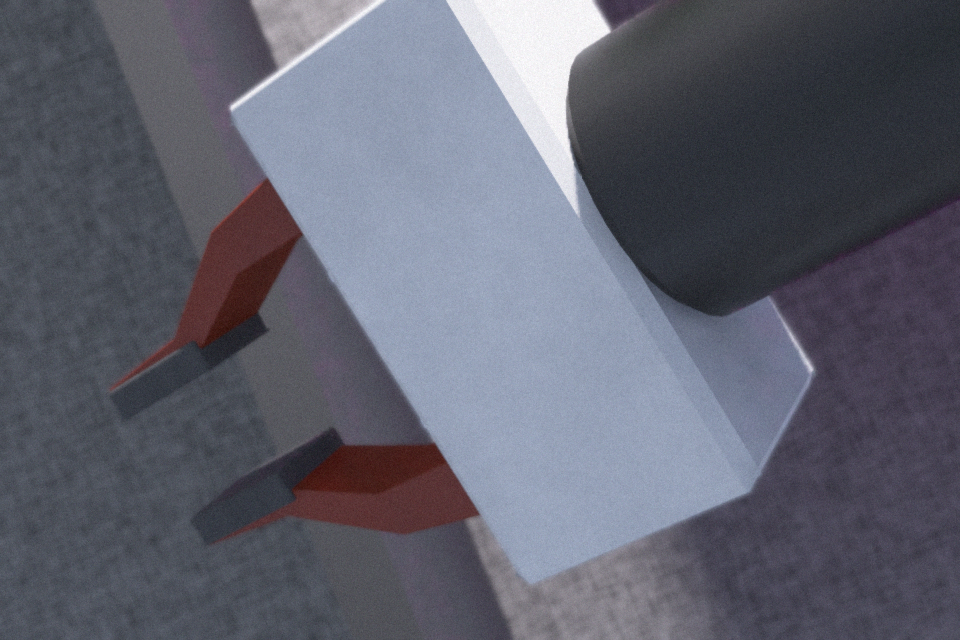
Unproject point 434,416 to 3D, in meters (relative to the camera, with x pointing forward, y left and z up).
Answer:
(0.295, 0.009, -0.019)

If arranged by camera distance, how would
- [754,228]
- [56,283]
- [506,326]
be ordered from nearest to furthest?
[754,228] → [506,326] → [56,283]

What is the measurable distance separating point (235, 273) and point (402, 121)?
0.206 ft

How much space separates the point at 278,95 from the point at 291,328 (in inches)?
7.70

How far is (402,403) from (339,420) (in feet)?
1.747

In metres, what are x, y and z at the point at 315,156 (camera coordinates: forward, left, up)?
(0.286, 0.031, 0.031)

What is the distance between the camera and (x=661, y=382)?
0.897 feet

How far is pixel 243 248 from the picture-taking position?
0.316m

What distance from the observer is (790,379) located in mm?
304

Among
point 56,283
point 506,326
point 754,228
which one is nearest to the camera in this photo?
point 754,228

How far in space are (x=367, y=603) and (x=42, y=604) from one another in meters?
0.921

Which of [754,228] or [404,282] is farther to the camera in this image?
[404,282]

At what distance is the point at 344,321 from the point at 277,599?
0.624 meters

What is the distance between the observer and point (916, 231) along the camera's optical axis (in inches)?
52.50

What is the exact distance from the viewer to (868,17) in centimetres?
23.8

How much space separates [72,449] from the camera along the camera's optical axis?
1.319 meters

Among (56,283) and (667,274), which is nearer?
(667,274)

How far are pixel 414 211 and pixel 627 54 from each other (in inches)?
1.90

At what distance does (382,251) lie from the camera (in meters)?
0.287

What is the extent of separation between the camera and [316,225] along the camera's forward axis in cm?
29.1

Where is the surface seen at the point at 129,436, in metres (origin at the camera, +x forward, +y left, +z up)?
(1.320, 0.302, -0.100)

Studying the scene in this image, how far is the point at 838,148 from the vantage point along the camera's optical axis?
0.246m
